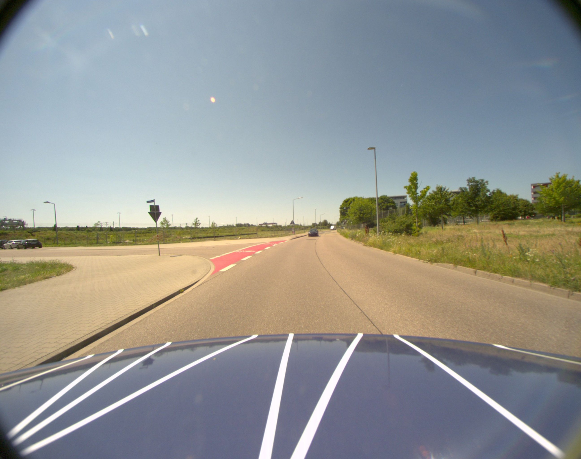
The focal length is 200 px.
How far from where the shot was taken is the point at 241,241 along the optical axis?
1118 inches

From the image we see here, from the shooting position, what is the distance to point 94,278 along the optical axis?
7507mm

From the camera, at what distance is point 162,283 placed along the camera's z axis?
664 centimetres

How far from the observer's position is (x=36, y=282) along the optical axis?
21.8 ft

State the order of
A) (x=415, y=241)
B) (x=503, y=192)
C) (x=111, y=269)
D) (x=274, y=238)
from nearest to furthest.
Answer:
(x=111, y=269), (x=415, y=241), (x=274, y=238), (x=503, y=192)

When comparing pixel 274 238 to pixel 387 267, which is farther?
pixel 274 238

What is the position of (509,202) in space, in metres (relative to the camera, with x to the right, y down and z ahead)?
(55.97, -7.41, 52.51)

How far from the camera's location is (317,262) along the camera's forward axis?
10142 mm

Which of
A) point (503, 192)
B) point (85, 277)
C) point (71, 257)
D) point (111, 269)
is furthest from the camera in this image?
point (503, 192)

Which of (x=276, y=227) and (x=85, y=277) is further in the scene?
(x=276, y=227)

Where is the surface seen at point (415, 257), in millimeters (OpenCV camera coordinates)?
(5783, 1192, 9504)

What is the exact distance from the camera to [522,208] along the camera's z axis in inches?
2442

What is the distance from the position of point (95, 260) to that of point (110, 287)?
10573 millimetres

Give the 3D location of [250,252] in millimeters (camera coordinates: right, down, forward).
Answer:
(-3133, 1527, 15388)

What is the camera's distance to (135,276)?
7649 millimetres

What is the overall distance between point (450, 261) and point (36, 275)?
15.8 metres

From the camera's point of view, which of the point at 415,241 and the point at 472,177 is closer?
the point at 415,241

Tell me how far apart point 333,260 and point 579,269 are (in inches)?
293

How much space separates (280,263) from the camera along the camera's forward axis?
9.95 metres

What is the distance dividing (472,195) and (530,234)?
87.2 ft

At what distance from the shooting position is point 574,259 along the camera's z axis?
5.94 metres

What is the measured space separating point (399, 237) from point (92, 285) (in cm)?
2014

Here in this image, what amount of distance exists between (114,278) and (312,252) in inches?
398
